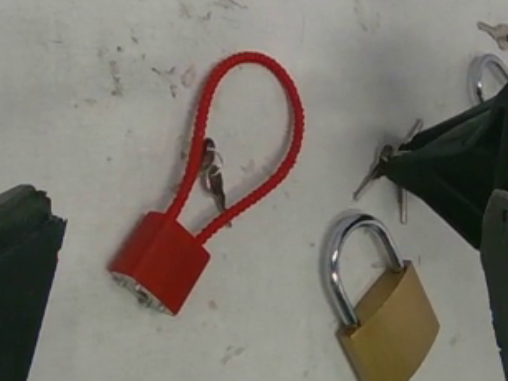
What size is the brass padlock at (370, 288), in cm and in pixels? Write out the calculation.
True size ~ 10.1 cm
Opposite edges: (341, 218), (408, 378)
Apparent size = sqrt((408 - 341)**2 + (378 - 218)**2) = 173 px
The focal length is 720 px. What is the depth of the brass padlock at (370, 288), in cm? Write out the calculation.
Depth = focal length * true size / apparent size = 720 * 10.1 / 173 = 42.0 cm
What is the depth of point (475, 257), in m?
0.495
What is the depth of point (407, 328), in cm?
41.3
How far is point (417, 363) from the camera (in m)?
0.416
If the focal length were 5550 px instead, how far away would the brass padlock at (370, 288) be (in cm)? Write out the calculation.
Depth = focal length * true size / apparent size = 5550 * 10.1 / 173 = 324.0 cm
